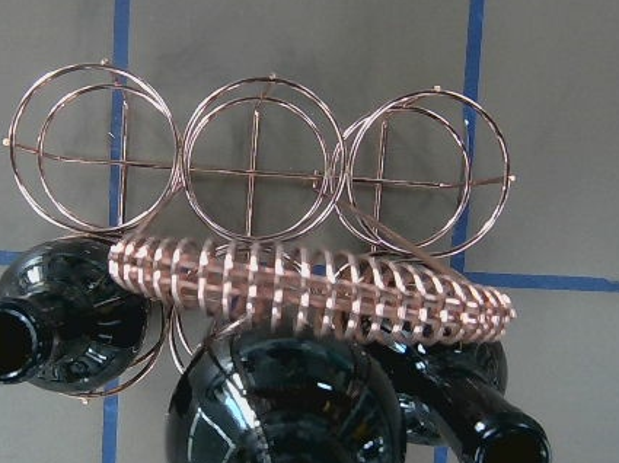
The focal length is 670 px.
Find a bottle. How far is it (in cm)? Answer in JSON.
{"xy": [60, 328], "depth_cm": 23.1}
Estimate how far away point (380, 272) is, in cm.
14.5
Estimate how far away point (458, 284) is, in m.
0.151
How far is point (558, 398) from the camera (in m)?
0.488
